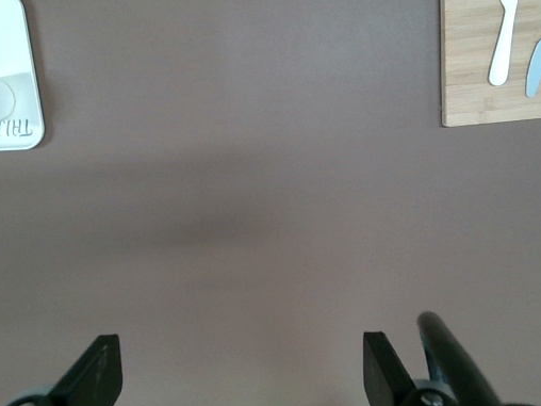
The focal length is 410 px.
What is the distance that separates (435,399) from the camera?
10.4cm

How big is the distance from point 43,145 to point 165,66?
8.58 inches

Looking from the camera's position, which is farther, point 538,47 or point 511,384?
point 511,384

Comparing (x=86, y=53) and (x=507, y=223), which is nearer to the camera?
(x=86, y=53)

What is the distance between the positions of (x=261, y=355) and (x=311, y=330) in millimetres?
92

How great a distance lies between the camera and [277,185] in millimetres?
600

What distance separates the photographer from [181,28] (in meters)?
0.547

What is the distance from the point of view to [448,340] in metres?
0.126

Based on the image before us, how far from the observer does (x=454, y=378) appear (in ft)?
0.360

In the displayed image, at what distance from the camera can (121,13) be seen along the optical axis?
54.4cm

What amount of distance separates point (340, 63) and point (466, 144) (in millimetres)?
212

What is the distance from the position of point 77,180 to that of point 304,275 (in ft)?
1.210

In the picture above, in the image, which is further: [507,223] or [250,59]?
[507,223]

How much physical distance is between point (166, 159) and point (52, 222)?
8.16 inches

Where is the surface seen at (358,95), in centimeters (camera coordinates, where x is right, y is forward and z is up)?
(12.1, 56.3, 14.8)

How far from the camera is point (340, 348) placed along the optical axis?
667 mm

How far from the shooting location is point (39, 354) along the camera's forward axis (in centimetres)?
69.0

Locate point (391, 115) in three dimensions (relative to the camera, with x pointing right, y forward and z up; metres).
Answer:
(0.168, 0.569, 0.121)

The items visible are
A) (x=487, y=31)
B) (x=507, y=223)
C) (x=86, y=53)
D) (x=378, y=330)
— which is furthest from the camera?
(x=378, y=330)

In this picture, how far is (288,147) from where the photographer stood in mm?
585

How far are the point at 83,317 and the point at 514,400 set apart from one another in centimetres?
71.6

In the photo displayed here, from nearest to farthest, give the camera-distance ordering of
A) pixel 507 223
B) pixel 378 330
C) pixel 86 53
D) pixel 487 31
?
pixel 487 31 < pixel 86 53 < pixel 507 223 < pixel 378 330

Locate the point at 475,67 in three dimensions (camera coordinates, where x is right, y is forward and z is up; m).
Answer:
(0.269, 0.533, 0.178)
